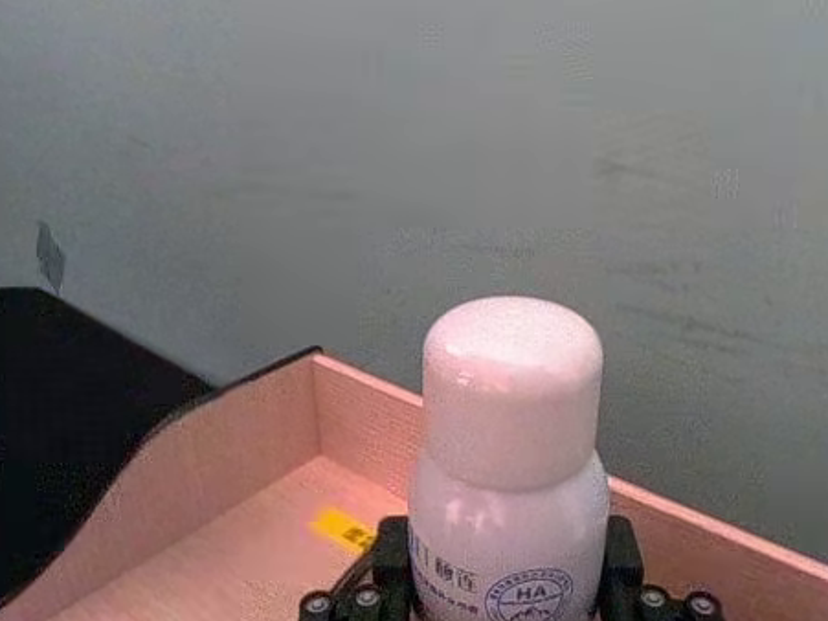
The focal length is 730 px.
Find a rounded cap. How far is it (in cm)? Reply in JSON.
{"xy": [509, 362], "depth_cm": 12.0}
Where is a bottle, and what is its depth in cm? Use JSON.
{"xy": [509, 495], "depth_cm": 12.8}
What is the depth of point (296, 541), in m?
0.30
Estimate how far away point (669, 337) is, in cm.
30.9
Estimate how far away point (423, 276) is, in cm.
39.1
